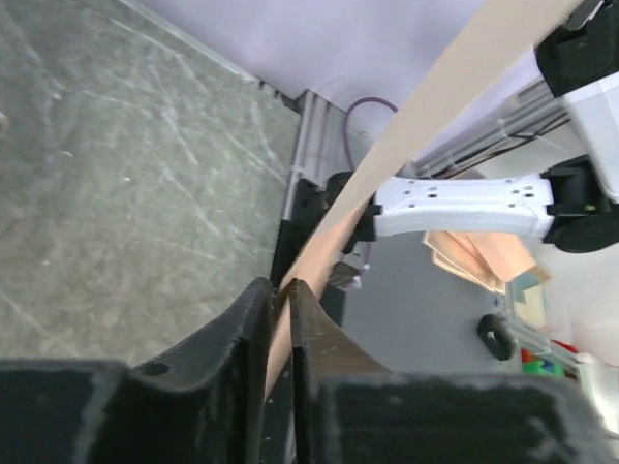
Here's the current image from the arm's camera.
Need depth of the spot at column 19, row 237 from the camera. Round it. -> Approx. 43cm.
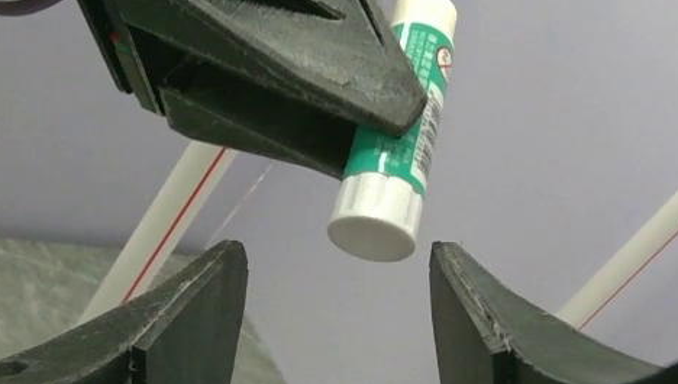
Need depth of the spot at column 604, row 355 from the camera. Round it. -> Approx. 8cm.
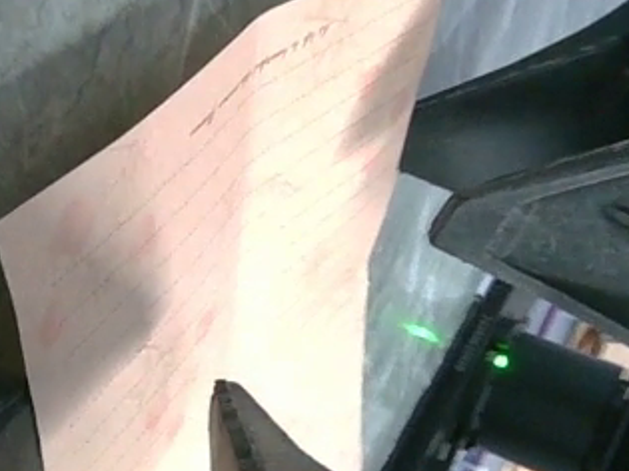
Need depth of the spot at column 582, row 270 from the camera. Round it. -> Approx. 21cm.
